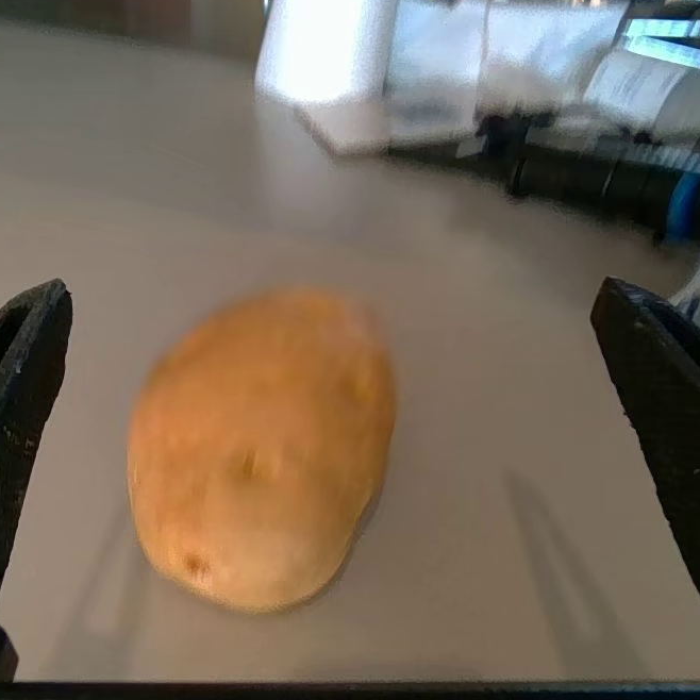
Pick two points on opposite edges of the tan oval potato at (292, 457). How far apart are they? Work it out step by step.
Real span ≈ 6.0 cm
Opposite edges: (146, 386), (373, 496)
Span in the image = √((373 - 146)² + (496 - 386)²) = 252 px
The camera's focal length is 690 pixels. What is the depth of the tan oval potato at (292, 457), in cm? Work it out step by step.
Depth = focal length · real span / span in the image = 690 · 6.0 / 252 = 16.4 cm
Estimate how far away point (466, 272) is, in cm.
30.4
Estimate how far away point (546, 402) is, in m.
0.232
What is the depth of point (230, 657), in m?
0.151
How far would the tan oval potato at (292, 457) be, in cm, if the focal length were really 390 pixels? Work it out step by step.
Depth = focal length · real span / span in the image = 390 · 6.0 / 252 = 9.3 cm
